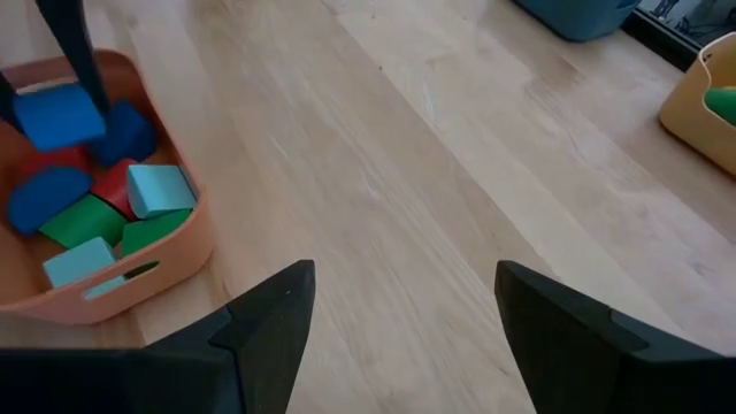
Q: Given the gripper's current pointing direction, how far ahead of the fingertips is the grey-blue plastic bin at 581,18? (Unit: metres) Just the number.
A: 0.322
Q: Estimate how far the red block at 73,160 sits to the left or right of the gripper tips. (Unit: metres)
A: 0.190 left
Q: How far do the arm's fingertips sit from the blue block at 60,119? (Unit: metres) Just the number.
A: 0.189
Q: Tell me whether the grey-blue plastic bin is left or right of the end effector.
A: right
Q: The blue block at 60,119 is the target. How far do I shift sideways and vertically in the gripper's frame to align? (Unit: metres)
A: 0.164 left / 0.033 up
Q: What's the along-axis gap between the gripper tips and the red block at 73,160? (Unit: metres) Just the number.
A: 0.121
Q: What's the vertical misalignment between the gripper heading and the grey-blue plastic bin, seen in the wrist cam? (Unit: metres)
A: 0.103 up
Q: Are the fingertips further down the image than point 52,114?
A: yes
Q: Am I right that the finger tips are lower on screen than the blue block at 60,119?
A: yes
